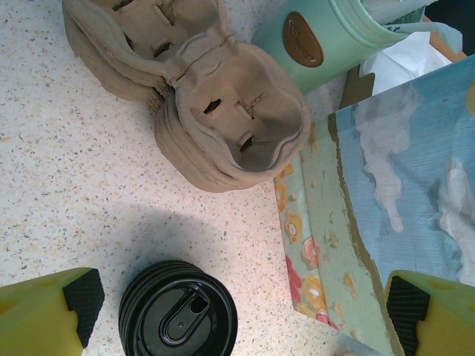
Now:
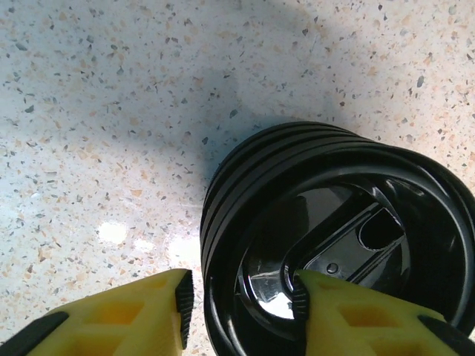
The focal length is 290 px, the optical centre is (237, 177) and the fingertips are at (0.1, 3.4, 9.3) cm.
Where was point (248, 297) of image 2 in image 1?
[143, 343]
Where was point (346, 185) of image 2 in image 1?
[183, 286]
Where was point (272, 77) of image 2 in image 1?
[155, 238]
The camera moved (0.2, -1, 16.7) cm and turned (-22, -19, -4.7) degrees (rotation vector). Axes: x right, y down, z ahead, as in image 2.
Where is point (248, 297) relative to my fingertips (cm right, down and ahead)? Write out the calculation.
In image 1: (143, 343)
Lens distortion: small
Without the rotation = (143, 343) rotated by (22, 19, 4.7) degrees = (241, 209)
Parallax in y = 209 - 297 = -88 px
Pixels from centre = 209 - 177 = 32 px
Depth = (focal length * move down - pixels from centre * move ahead) / parallax = (290 * (-1) - 32 * 16.7) / (-88) = (-290 - 534.4) / (-88) = -824.4 / (-88) = 9.4 cm
Right of the camera = (x - centre x) * depth / focal length = (248 - 237) * 9.4 / 290 = 0.4 cm
Down from the camera = (y - centre y) * depth / focal length = (297 - 177) * 9.4 / 290 = 3.9 cm
From the fingertips = (right, down, depth) - fingertips = (0.4, 3.9, 9.4) - (0.1, 3.4, 9.3) = (0.3, 0.5, 0.1) cm
Between the fingers? yes
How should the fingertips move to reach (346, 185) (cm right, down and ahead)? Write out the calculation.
In image 1: (183, 286)
Lens distortion: small
Without the rotation = (183, 286) rotated by (22, 19, 4.7) degrees = (278, 168)
Parallax in x = 278 - 346 = -68 px
Pixels from centre = 278 - 237 = 41 px
Depth = (focal length * move right - pixels from centre * move ahead) / parallax = (290 * 0.2 - 41 * 16.7) / (-68) = (58 - 684.7) / (-68) = -626.7 / (-68) = 9.2 cm
Right of the camera = (x - centre x) * depth / focal length = (346 - 237) * 9.2 / 290 = 3.5 cm
Down from the camera = (y - centre y) * depth / focal length = (185 - 177) * 9.2 / 290 = 0.3 cm
From the fingertips = (right, down, depth) - fingertips = (3.5, 0.3, 9.2) - (0.1, 3.4, 9.3) = (3.4, -3.1, -0.1) cm
Between the fingers? no
